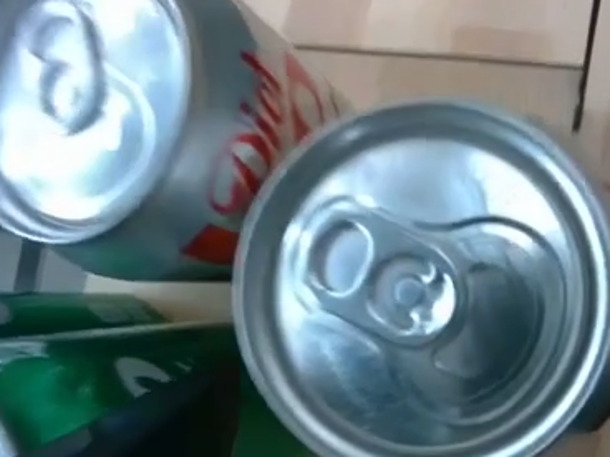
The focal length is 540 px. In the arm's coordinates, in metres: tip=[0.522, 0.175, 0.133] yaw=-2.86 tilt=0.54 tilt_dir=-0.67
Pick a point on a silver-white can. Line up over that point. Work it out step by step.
Silver-white can: at (441, 282)
Spot straight below the gripper: (427, 379)
Gap right in the image ≈ 0.011 m
Gap up in the image ≈ 0.017 m
Image right, in the arm's axes = (cos(yaw), sin(yaw)) = (cos(-2.86), sin(-2.86)) = (-0.961, -0.278)
Image up, in the arm's axes = (-sin(yaw), cos(yaw)) = (0.278, -0.961)
Move = gap right * image right + gap up * image up = 0.011 * (-0.961, -0.278) + 0.017 * (0.278, -0.961) = (-0.006, -0.019) m
Goal = tip + move = (0.522, 0.175) + (-0.006, -0.019) = (0.516, 0.156) m
Distance to move = sqrt((-0.006)^2 + (-0.019)^2) = 0.01992 m
Lined up before moving (within 0.02 m)? 0.01992 < 0.02, so yes
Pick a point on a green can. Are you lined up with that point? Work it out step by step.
Green can: at (47, 381)
Spot straight below the gripper: (427, 379)
Gap right in the image ≈ -0.073 m
Gap up in the image ≈ 0.000 m
Image right, in the arm's axes = (cos(yaw), sin(yaw)) = (cos(-2.86), sin(-2.86)) = (-0.961, -0.278)
Image up, in the arm's axes = (-sin(yaw), cos(yaw)) = (0.278, -0.961)
Move = gap right * image right + gap up * image up = -0.073 * (-0.961, -0.278) + 0.000 * (0.278, -0.961) = (0.070, 0.020) m
Goal = tip + move = (0.522, 0.175) + (0.070, 0.020) = (0.592, 0.195) m
Distance to move = sqrt(0.070^2 + 0.020^2) = 0.073 m
Lined up (within 0.02 m)? 0.073 >= 0.02, so no
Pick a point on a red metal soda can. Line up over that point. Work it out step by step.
Red metal soda can: at (138, 100)
Spot straight below the gripper: (427, 379)
Gap right in the image ≈ -0.040 m
Gap up in the image ≈ 0.049 m
Image right, in the arm's axes = (cos(yaw), sin(yaw)) = (cos(-2.86), sin(-2.86)) = (-0.961, -0.278)
Image up, in the arm's axes = (-sin(yaw), cos(yaw)) = (0.278, -0.961)
Move = gap right * image right + gap up * image up = -0.040 * (-0.961, -0.278) + 0.049 * (0.278, -0.961) = (0.052, -0.036) m
Goal = tip + move = (0.522, 0.175) + (0.052, -0.036) = (0.574, 0.139) m
Distance to move = sqrt(0.052^2 + (-0.036)^2) = 0.063 m
Lined up before moving (within 0.02 m)? 0.063 >= 0.02, so no
